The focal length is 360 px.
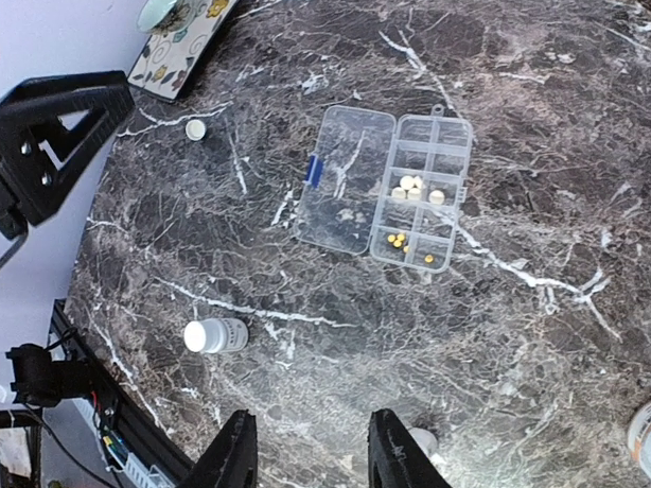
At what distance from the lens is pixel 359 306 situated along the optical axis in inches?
12.08

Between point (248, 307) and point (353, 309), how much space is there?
11.4cm

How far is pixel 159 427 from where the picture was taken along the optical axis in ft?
1.295

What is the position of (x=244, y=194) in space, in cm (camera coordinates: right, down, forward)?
(-8.8, -5.4, 38.7)

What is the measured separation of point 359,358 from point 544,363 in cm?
15.2

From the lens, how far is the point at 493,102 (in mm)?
279

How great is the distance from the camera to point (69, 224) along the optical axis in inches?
22.87

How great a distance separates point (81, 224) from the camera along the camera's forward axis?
1.980 feet

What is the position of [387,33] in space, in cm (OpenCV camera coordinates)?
(6.8, -22.3, 33.9)

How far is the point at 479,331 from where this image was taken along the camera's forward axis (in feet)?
0.847

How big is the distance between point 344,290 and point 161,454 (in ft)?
1.096

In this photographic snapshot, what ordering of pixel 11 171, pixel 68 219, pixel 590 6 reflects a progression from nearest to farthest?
pixel 11 171 < pixel 590 6 < pixel 68 219

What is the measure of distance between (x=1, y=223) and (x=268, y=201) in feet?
0.851

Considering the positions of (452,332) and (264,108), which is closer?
(452,332)

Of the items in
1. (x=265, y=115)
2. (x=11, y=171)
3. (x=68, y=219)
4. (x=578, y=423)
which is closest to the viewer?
(x=11, y=171)

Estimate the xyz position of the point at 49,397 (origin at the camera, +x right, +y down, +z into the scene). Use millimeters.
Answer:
(-385, 217, 376)

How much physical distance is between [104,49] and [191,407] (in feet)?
2.073

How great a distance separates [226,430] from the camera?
0.259ft

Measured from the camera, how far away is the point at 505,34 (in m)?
0.280

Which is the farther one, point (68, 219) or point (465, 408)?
point (68, 219)

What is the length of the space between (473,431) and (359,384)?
104 millimetres

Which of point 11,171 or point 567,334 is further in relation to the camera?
point 567,334

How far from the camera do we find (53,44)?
43.9 centimetres
